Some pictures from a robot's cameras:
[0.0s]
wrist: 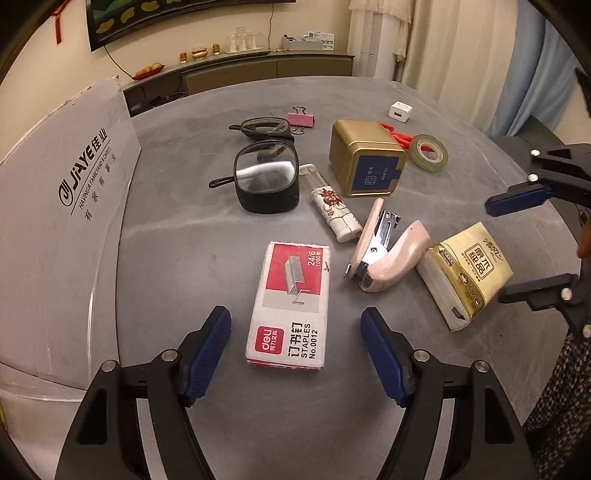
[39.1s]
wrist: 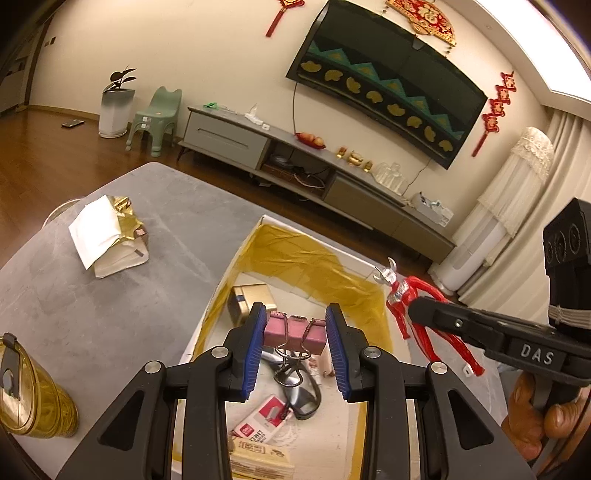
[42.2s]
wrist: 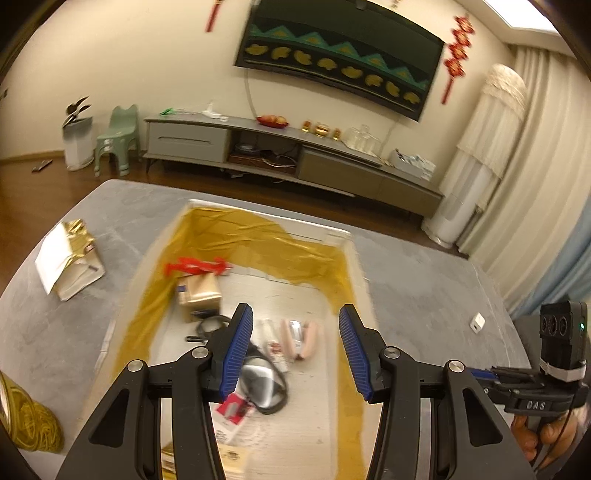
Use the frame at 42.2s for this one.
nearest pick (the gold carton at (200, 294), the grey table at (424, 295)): the gold carton
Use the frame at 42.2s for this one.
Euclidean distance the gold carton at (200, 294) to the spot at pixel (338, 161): 1327 millimetres
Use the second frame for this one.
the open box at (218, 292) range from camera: 215 millimetres
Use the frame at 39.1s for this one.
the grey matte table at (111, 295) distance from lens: 236 millimetres
